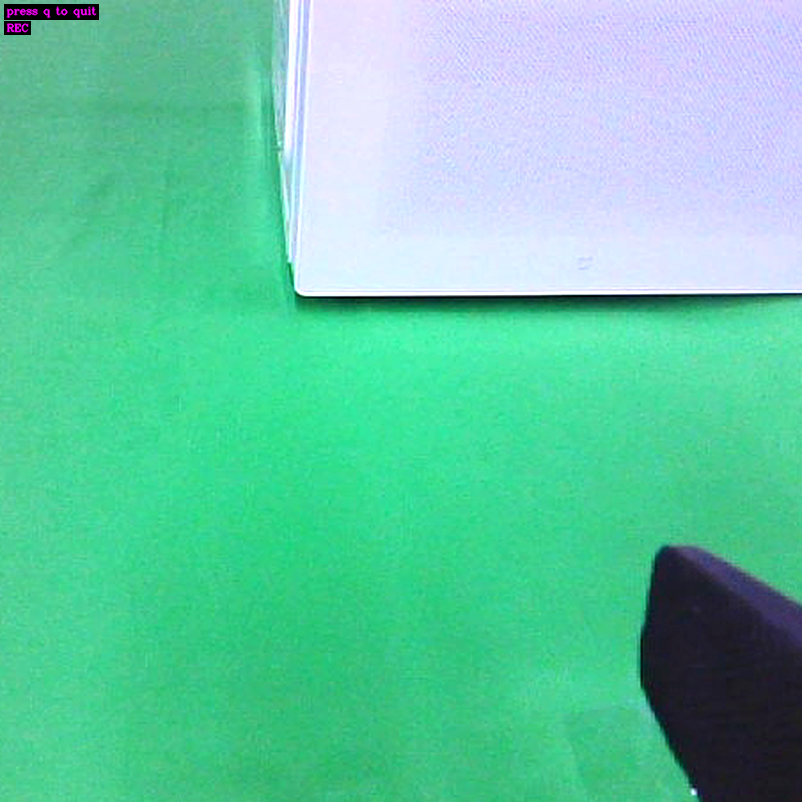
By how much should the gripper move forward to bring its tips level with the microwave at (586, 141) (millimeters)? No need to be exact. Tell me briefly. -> Estimated 380 millimetres.
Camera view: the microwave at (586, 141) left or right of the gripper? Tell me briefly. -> Should be right.
